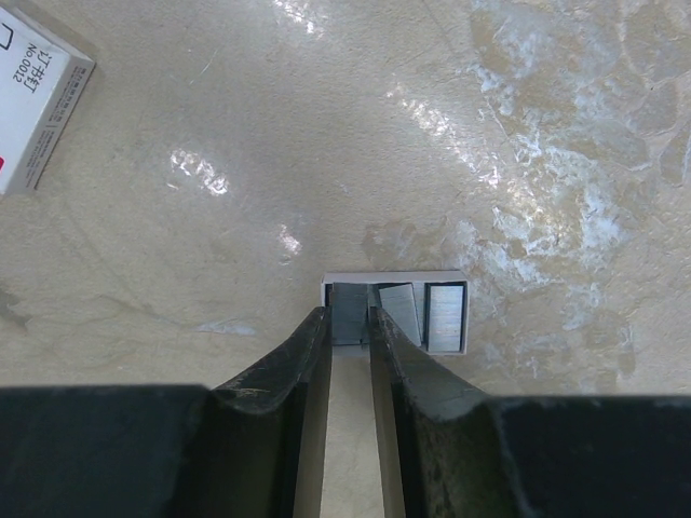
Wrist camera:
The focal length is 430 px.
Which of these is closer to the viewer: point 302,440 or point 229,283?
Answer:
Point 302,440.
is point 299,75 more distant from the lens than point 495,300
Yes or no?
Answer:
No.
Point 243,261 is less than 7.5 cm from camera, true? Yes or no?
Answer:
No.
